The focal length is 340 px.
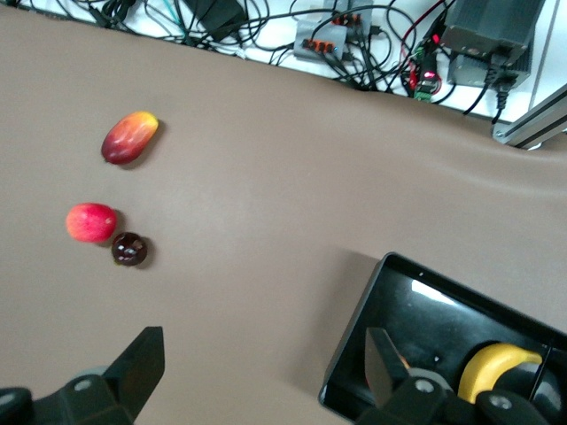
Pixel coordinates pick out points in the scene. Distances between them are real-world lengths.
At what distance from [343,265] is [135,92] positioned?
53.1 cm

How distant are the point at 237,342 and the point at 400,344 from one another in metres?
0.275

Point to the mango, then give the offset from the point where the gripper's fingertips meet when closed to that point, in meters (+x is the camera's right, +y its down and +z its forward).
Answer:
(129,136), offset (-0.273, -0.206, 0.454)

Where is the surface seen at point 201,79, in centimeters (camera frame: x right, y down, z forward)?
(-16.8, -27.2, 67.7)

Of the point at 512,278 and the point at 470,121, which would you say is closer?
the point at 512,278

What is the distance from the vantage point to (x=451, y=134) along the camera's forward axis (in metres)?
0.610

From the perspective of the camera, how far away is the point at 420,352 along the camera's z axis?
1.847 ft

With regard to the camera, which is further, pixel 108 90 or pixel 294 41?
pixel 108 90

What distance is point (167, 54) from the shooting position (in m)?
0.693

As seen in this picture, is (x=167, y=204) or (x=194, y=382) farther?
(x=167, y=204)

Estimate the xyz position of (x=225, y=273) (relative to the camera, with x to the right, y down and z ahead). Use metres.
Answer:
(-0.109, 0.102, 0.616)

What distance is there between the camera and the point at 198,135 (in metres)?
0.660

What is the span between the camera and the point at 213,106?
26.21 inches

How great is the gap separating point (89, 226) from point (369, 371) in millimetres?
585

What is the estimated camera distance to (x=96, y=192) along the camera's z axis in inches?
26.18

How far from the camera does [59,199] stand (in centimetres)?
67.1

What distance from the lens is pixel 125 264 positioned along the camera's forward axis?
0.595 meters

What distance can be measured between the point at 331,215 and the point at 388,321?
20.4 cm
